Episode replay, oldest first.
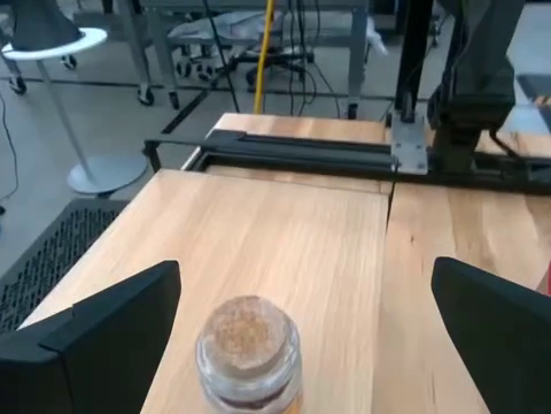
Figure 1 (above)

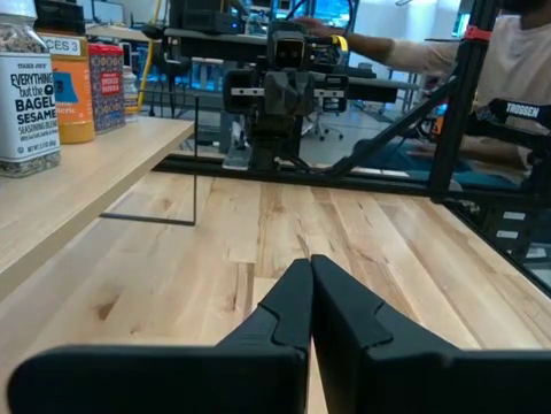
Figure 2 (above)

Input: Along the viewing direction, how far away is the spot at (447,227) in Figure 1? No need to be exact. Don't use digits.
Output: Forty-six centimetres
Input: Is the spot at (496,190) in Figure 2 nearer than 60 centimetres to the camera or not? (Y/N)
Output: N
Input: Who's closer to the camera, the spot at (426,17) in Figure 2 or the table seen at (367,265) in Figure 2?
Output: The table seen at (367,265) in Figure 2
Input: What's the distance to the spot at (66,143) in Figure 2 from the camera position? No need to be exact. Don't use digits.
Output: Thirty-two centimetres
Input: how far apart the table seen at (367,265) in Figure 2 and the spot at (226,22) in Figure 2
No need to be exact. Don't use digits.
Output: Eighty-nine centimetres
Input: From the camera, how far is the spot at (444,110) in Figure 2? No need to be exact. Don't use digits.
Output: Seventy-two centimetres
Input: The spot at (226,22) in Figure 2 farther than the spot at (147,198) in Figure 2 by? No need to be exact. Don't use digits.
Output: Forty-seven centimetres
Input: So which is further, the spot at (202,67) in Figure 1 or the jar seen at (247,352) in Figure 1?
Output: The spot at (202,67) in Figure 1
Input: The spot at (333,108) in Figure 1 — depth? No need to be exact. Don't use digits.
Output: Two hundred thirty-eight centimetres
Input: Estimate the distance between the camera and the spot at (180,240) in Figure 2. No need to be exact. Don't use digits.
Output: Forty-nine centimetres
